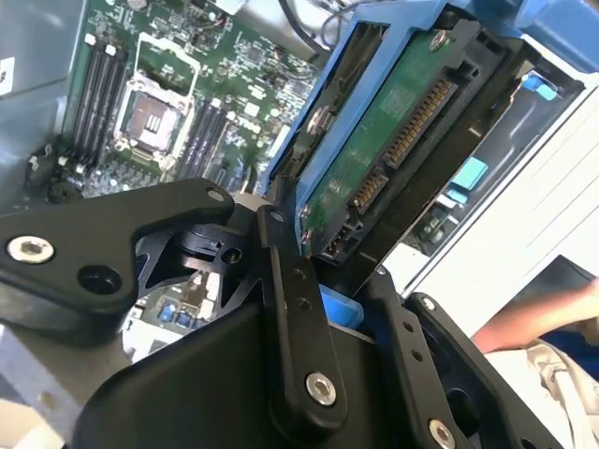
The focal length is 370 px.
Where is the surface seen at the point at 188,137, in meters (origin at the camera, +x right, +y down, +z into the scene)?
(-0.133, -0.107, 0.439)

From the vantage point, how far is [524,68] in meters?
0.08

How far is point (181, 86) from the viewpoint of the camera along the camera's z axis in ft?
1.35

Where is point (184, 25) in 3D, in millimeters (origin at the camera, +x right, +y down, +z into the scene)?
(-120, -210, 381)

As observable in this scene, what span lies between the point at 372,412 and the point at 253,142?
1.324 ft

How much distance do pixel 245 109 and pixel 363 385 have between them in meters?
0.39

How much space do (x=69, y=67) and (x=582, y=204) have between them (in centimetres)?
68.7

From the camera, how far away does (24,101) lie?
1.114 ft

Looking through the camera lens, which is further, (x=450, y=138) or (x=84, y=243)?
(x=450, y=138)

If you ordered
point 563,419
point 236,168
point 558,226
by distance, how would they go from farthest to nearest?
point 563,419
point 558,226
point 236,168

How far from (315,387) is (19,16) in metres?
0.36

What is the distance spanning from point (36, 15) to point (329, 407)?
383 millimetres

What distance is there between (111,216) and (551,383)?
104.6cm

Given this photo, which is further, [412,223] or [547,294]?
[547,294]

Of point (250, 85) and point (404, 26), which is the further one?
point (250, 85)

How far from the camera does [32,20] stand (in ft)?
0.97

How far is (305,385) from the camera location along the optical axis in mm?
63

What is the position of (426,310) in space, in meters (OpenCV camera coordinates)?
(0.038, 0.025, 0.111)

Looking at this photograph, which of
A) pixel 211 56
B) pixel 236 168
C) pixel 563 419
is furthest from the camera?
pixel 563 419

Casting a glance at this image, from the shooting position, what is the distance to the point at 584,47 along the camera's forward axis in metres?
0.08

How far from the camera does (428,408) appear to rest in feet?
0.24

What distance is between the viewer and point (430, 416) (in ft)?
0.23

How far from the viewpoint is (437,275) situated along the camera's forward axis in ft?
1.93
